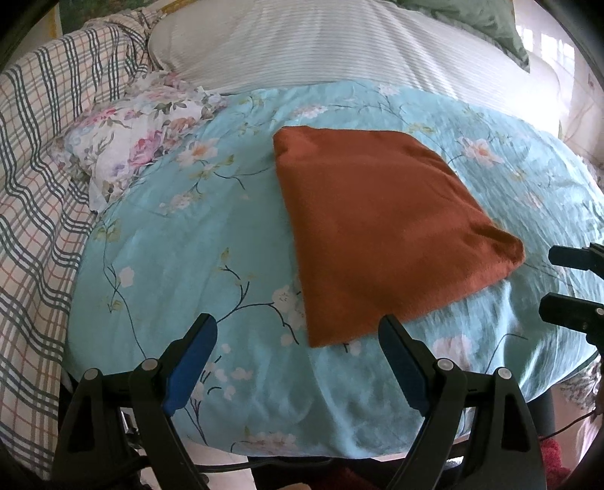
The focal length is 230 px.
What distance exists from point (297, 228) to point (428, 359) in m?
0.163

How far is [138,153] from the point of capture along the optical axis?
1.241 ft

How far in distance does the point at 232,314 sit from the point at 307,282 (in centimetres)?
7.7

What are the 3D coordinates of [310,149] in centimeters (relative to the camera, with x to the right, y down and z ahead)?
(1.8, -14.8, 30.5)

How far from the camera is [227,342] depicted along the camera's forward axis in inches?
7.36

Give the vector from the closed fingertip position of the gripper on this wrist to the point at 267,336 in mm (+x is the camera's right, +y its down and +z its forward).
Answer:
(-25, 34, 57)

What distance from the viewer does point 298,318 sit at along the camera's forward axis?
0.193 metres

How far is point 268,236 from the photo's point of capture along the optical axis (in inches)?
10.07

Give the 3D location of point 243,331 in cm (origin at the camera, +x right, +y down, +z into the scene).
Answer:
(-4.7, 6.7, 19.2)

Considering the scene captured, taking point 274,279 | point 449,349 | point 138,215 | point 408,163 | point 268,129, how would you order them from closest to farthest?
point 449,349 → point 274,279 → point 408,163 → point 138,215 → point 268,129

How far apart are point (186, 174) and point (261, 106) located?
0.253m

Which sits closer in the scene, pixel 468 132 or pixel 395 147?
pixel 395 147

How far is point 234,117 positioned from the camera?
44.9 centimetres

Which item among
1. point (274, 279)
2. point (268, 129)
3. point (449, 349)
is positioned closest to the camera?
point (449, 349)

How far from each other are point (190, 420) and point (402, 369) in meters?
0.187

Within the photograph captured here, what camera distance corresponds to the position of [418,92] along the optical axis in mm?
449

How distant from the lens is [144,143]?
0.385 metres

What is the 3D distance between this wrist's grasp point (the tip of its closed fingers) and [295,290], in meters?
0.080

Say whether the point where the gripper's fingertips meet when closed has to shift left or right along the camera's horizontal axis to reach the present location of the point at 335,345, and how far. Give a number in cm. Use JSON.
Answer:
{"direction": "right", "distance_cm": 3.0}

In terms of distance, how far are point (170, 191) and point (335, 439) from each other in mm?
400

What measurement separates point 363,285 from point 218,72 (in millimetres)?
650

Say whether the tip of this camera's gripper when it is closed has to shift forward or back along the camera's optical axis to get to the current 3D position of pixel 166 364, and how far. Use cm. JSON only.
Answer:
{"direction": "back", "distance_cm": 6.0}

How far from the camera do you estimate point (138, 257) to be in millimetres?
259

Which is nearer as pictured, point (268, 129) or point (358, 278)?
point (358, 278)

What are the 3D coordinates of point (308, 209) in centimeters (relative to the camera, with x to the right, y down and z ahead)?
(1.1, -4.3, 22.0)

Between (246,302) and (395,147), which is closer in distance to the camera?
(246,302)

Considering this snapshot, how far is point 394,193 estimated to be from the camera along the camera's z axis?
8.97 inches
